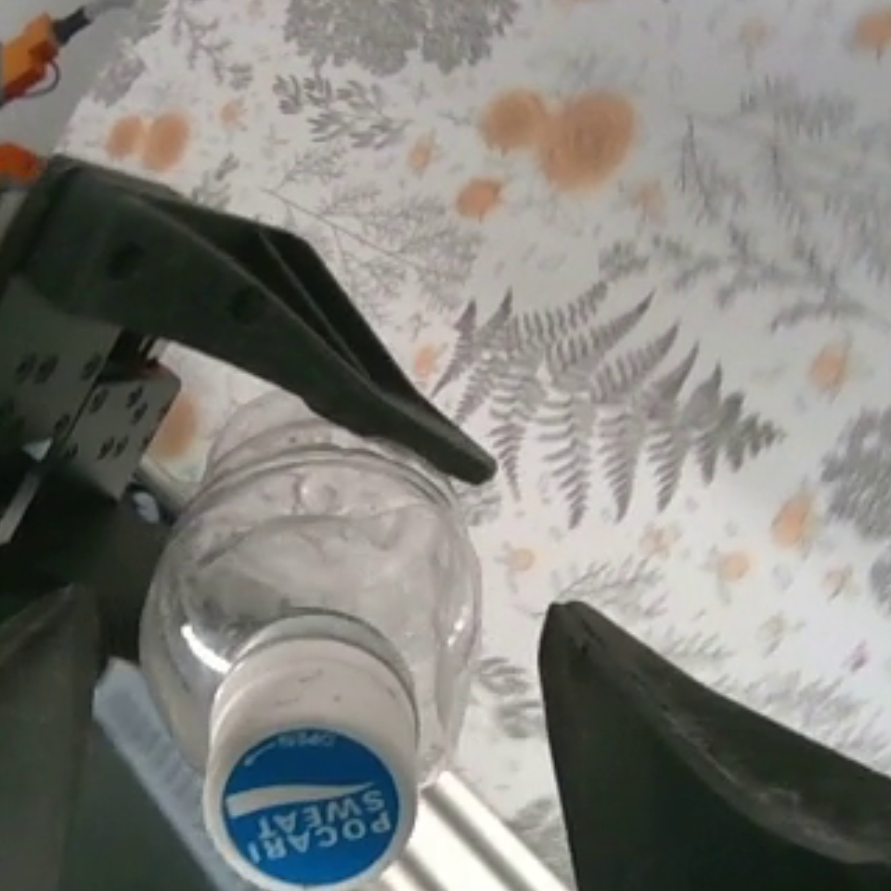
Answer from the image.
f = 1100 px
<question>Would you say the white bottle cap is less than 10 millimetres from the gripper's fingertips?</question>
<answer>no</answer>
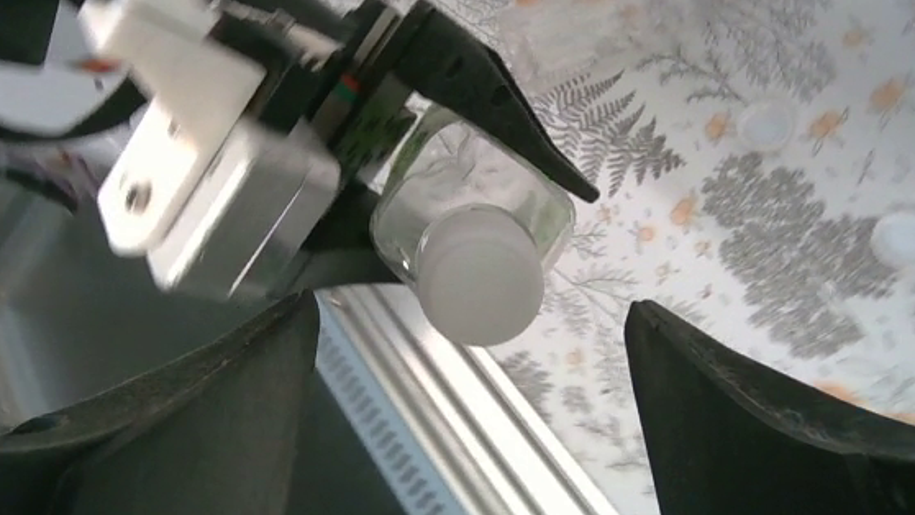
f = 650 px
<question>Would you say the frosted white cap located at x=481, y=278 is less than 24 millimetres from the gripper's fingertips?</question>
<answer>yes</answer>
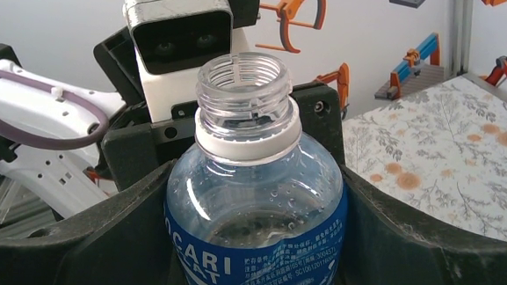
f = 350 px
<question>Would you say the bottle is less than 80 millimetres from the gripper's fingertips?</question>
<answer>yes</answer>
